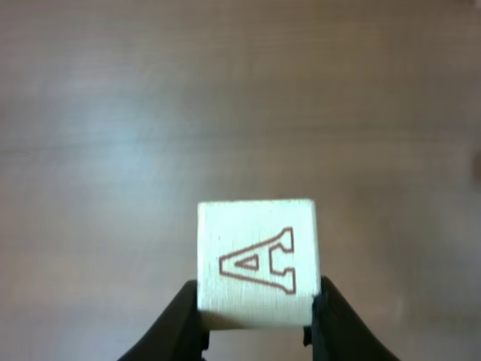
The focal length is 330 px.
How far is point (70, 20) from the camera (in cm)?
28.2
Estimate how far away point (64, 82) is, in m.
0.28
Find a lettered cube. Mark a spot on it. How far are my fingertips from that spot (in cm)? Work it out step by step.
Where the fingertips would meet: at (258, 296), depth ≈ 9.5 cm
Lettered cube: at (260, 263), depth ≈ 8.5 cm
Ahead = object depth - fingertip depth = 8.5 - 9.5 = -1.0 cm
Right of the fingertips ≈ 0.1 cm
Down from the fingertips ≈ -1.2 cm
Total distance = sqrt(ahead^2 + right^2 + down^2) = sqrt((-1.0)^2 + 0.1^2 + (-1.2)^2) = 1.6 cm
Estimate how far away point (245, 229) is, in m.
0.09
